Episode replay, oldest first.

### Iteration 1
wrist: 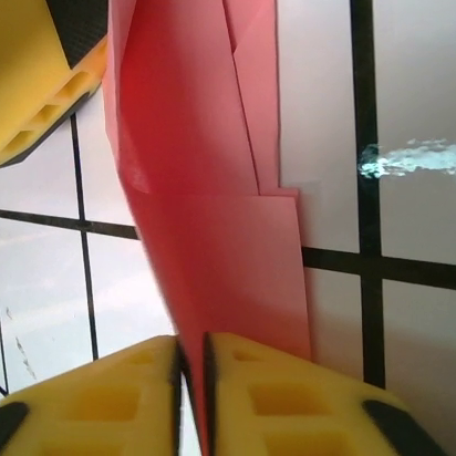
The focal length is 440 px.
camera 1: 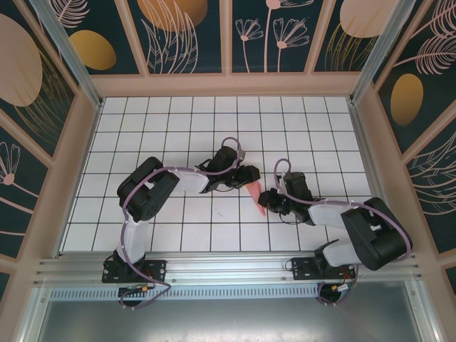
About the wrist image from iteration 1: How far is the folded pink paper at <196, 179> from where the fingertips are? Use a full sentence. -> The gap from the gripper tips to the folded pink paper at <196, 179> is around 1.5 in.

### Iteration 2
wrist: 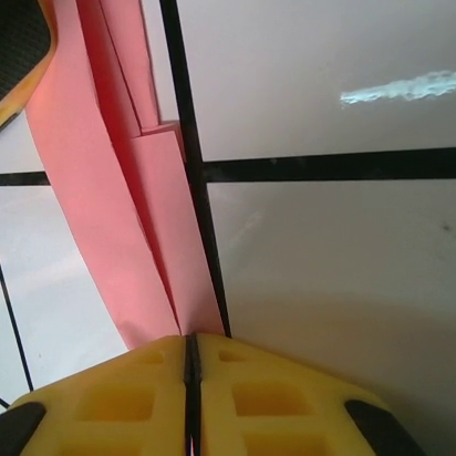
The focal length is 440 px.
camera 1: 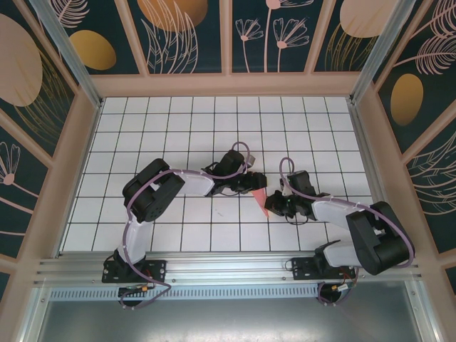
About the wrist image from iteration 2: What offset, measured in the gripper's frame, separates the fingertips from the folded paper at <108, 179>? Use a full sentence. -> Your fingertips get to the folded paper at <108, 179> if you move the hand 0.7 in left, 1.3 in up and 0.8 in forward.
